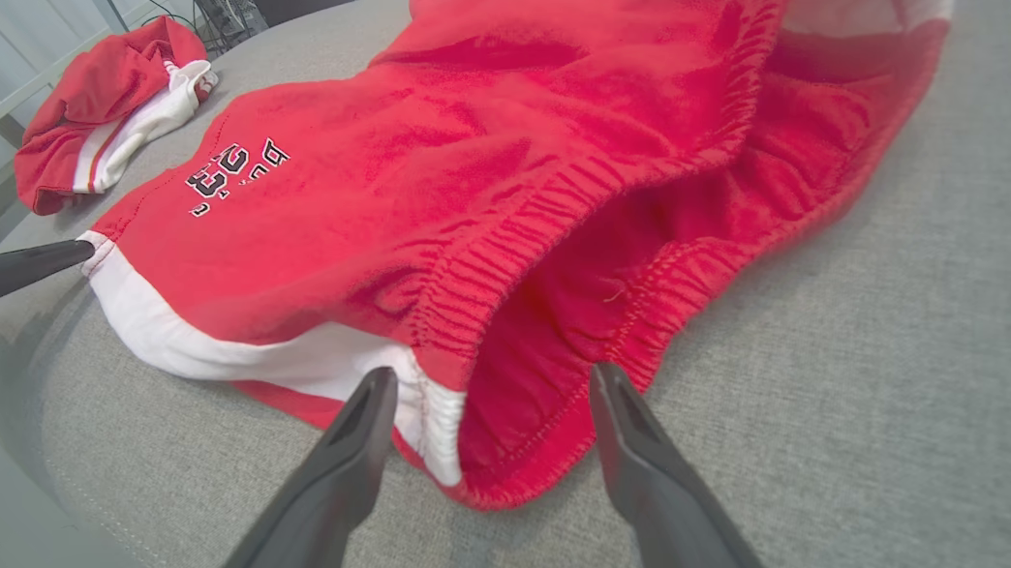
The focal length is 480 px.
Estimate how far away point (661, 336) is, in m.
0.12
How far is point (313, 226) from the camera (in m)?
0.19
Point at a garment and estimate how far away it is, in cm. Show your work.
Location: (132, 88)
Opposite edges: (17, 188), (193, 34)
Size in the image = √((193 - 17)² + (188 - 34)²) = 234 px
Real size ≈ 17.6 cm
Depth = focal length × real size / size in the image = 480 × 17.6 / 234 = 36.1 cm
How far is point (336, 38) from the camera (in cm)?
35.0
